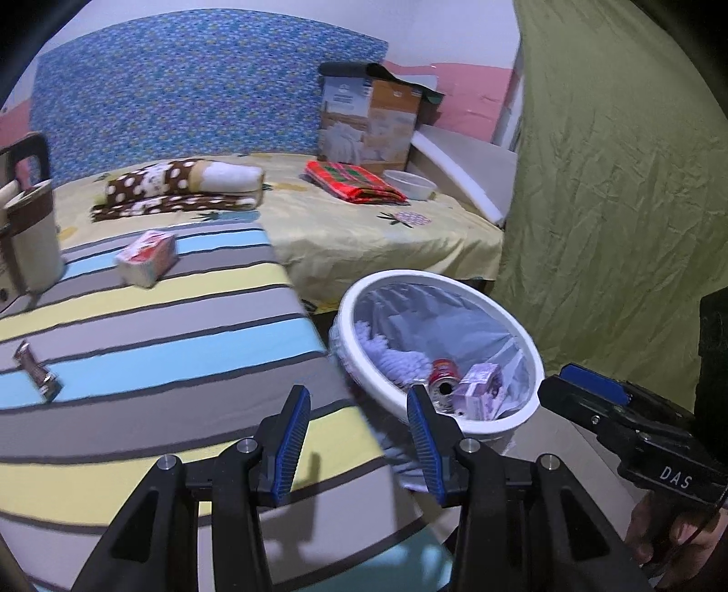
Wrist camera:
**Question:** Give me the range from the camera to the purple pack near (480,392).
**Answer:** 10.2 in

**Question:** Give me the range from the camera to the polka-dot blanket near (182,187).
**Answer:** 21.7 in

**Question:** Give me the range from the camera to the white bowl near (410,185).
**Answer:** 40.2 in

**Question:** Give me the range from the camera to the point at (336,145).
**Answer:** 45.8 in

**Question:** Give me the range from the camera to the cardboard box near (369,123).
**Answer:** 38.2 in

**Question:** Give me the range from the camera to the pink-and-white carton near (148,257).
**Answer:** 9.2 in

